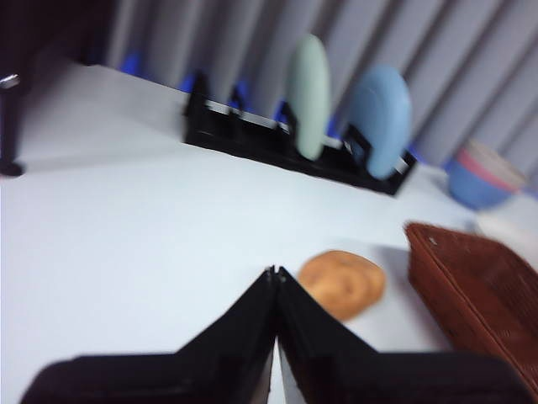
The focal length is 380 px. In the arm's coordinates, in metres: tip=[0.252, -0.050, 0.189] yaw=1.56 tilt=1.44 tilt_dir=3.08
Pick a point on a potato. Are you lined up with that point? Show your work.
Potato: at (342, 284)
Spot straight below the gripper: below the picture
Offset right in the picture ≈ 0.103 m
Offset up in the picture ≈ 0.157 m
Picture right, in the arm's axes = (cos(yaw), sin(yaw)) = (cos(1.56), sin(1.56)) = (0.011, 1.000)
Picture up, in the arm's axes = (-sin(yaw), cos(yaw)) = (-1.000, 0.011)
Move = offset right · picture right + offset up · picture up = 0.103 · (0.011, 1.000) + 0.157 · (-1.000, 0.011) = (-0.156, 0.105) m
Target = tip + move = (0.252, -0.050) + (-0.156, 0.105) = (0.096, 0.055) m
Length of the move = √((-0.156)² + 0.105²) = 0.188 m
Lined up (within 0.02 m)? 0.188 ≥ 0.02, so no
